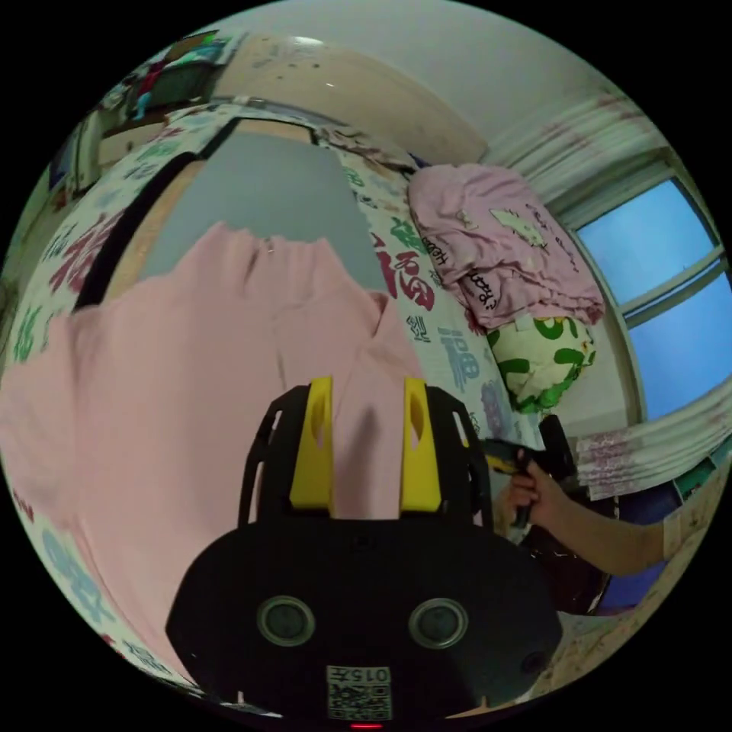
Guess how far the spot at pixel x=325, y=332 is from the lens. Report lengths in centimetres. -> The camera is 38.5 centimetres from the spot at pixel x=325, y=332.
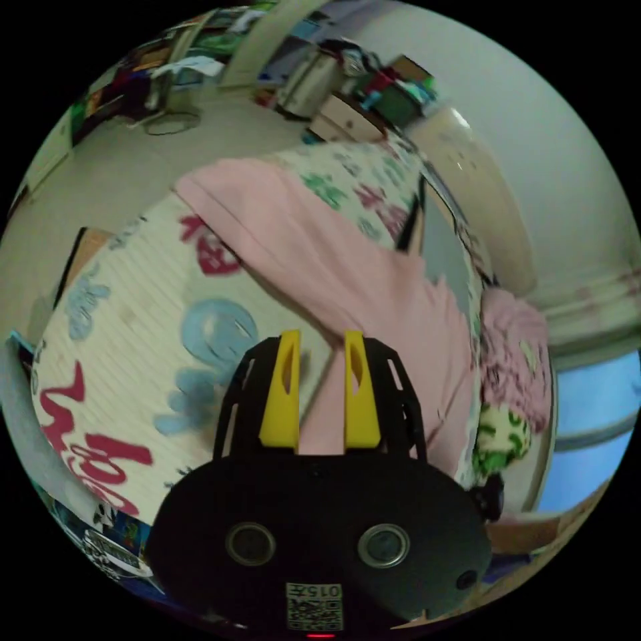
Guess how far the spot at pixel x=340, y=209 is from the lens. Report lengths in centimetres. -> The camera is 43.1 centimetres from the spot at pixel x=340, y=209.
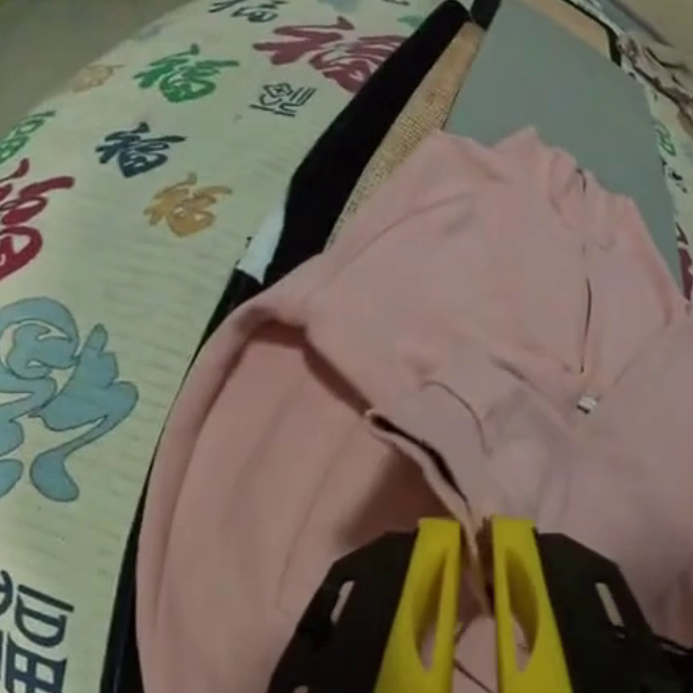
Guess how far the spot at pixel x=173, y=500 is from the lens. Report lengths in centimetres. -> The camera is 34.3 centimetres from the spot at pixel x=173, y=500.
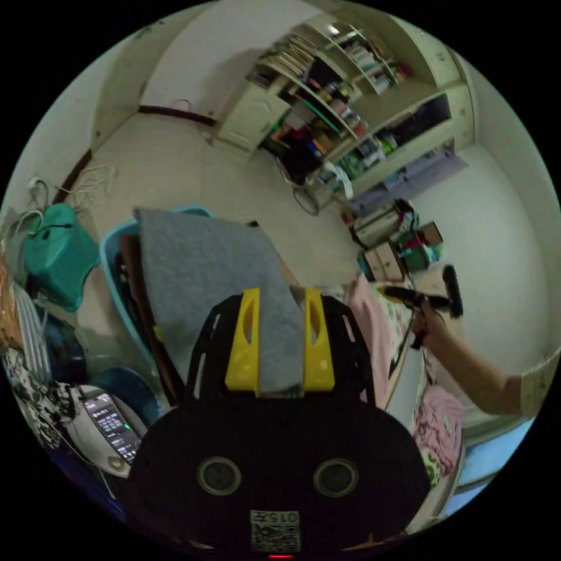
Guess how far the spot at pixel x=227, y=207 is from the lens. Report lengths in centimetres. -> The camera is 123.3 centimetres from the spot at pixel x=227, y=207.
